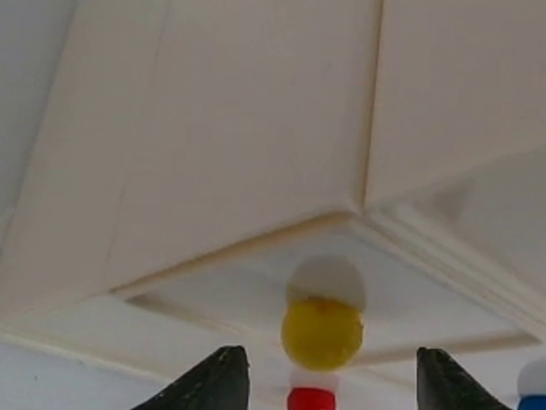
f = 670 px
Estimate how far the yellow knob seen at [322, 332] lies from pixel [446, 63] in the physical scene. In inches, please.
It's about 2.7 inches.
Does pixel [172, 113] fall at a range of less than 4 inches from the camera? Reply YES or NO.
NO
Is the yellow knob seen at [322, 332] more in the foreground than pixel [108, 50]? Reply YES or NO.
YES
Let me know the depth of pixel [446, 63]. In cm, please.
Depth: 10.1 centimetres.
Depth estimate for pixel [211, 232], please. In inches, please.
The camera is 5.2 inches from pixel [211, 232].
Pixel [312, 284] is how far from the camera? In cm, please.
14.0 centimetres from the camera.
